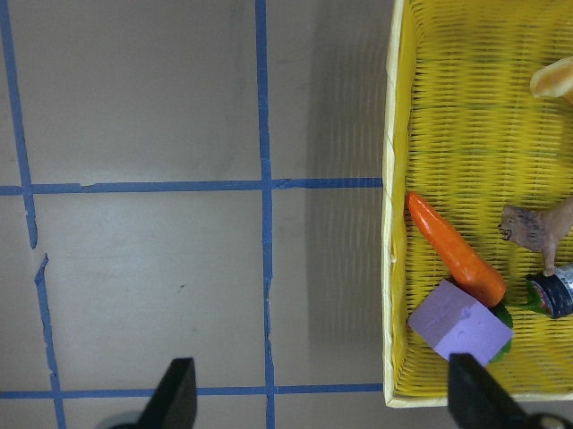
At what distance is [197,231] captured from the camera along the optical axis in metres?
0.43

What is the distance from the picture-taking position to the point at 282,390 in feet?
1.54

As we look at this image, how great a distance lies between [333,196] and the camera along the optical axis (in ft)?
1.39

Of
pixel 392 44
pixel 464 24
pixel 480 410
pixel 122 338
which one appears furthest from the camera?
pixel 122 338

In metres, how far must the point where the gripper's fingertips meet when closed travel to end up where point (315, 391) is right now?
0.34

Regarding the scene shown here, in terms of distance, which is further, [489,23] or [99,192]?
[99,192]

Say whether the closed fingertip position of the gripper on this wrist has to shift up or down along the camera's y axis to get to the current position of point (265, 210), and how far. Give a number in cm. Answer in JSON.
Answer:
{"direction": "up", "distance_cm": 6.3}

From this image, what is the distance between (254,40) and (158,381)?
1.237 ft

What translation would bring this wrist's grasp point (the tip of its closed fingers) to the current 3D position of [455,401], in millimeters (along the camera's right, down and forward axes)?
(44, 5, -21)

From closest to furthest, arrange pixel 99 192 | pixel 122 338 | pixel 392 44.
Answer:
pixel 392 44, pixel 99 192, pixel 122 338

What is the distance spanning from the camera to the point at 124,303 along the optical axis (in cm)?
44.6

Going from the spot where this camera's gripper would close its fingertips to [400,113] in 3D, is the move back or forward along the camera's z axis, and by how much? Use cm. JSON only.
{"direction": "forward", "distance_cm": 19.9}

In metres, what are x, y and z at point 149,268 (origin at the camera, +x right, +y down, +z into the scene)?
(-0.146, 0.056, 0.438)

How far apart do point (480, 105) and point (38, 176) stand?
0.44m

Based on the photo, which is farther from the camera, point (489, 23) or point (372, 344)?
point (372, 344)

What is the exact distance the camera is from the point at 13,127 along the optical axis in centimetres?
40.6

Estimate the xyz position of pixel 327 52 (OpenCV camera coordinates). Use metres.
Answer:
(0.037, -0.156, 0.394)

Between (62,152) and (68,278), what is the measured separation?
0.436 ft

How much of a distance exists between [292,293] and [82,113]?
278mm

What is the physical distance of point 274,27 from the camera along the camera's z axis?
389mm

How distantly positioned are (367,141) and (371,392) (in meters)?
0.28

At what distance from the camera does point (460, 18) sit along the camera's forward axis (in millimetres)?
374

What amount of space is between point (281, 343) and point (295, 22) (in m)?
0.33

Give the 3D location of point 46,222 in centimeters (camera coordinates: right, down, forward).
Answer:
(-24.8, 0.6, 42.7)

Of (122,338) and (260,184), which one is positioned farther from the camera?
(122,338)

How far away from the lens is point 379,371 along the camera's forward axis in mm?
466

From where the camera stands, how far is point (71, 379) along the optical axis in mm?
465
